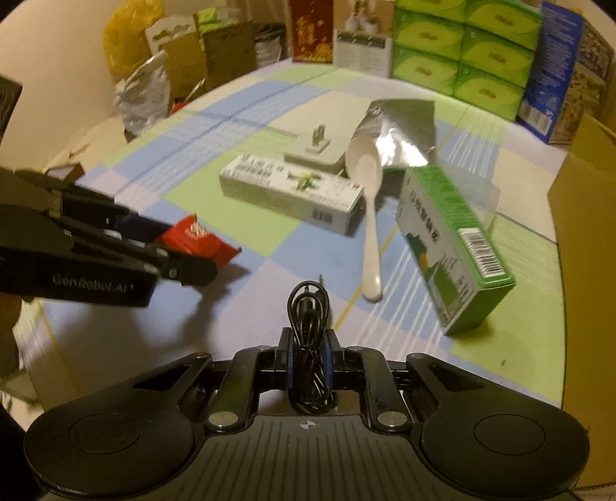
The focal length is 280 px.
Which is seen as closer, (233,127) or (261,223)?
(261,223)

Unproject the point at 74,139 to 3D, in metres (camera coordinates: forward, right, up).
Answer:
(1.098, -1.295, 0.705)

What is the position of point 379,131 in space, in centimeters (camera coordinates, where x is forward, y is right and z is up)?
(25.7, 7.2, 13.3)

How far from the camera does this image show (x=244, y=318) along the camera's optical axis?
186 millimetres

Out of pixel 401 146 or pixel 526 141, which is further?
pixel 526 141

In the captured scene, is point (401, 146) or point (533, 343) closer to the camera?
point (533, 343)

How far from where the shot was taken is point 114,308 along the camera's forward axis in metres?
0.19

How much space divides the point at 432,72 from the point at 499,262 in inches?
18.97

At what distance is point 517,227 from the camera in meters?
0.24

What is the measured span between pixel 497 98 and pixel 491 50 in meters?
0.10

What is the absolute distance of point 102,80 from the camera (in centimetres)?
102.2

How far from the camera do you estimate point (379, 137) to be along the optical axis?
9.97 inches

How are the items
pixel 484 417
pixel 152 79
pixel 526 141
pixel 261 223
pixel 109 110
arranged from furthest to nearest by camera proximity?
1. pixel 109 110
2. pixel 152 79
3. pixel 526 141
4. pixel 261 223
5. pixel 484 417

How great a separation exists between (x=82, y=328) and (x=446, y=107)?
0.58 m

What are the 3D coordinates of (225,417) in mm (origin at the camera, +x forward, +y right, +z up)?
(56, -18, -34)

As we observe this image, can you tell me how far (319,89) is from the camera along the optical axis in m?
0.43

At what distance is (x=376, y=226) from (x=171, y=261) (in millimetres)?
151

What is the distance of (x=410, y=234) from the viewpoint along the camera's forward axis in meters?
0.21

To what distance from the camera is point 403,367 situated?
8.8 cm

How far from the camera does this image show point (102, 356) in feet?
0.55

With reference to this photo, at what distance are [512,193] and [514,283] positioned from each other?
20.5 cm

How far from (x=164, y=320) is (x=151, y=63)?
112.1cm

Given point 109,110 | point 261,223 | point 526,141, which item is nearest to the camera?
point 261,223
